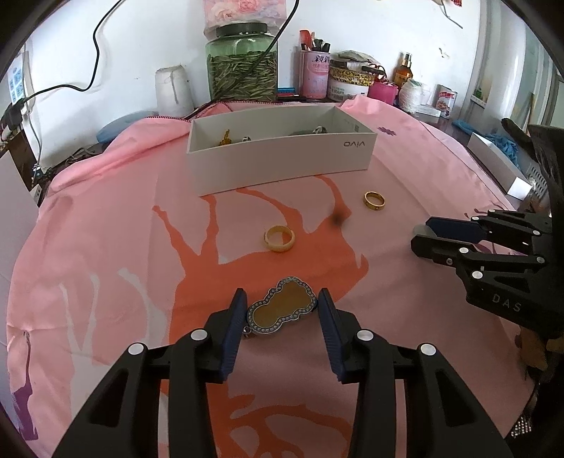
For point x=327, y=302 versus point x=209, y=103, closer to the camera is point x=327, y=302.
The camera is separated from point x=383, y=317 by 4.8 inches.
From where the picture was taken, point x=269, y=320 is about 4.5 inches away.
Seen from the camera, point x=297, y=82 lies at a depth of 16.1 inches.
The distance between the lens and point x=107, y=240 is 6.0 inches.
